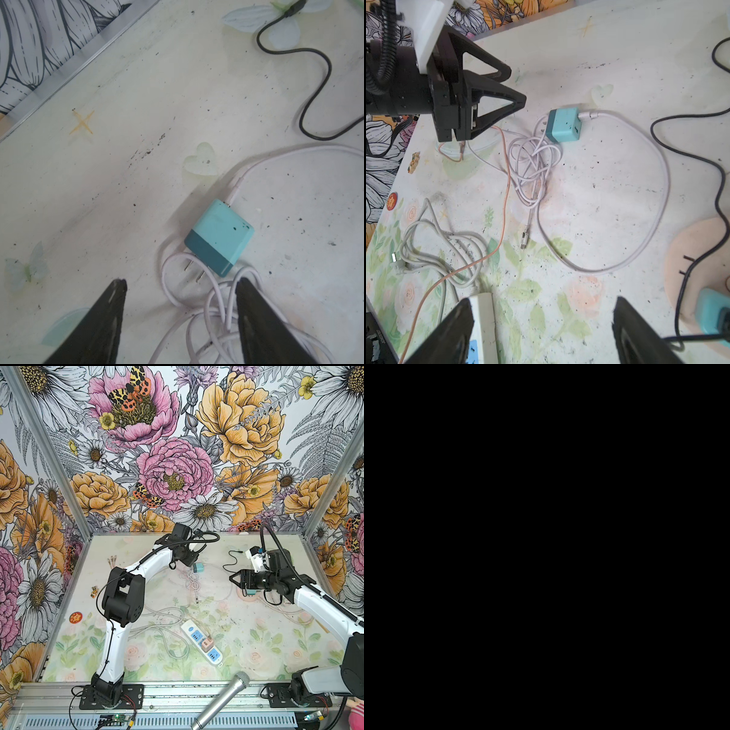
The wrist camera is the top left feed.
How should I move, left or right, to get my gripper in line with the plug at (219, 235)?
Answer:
right
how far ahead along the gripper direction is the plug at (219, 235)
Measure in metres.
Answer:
Looks like 0.06 m.
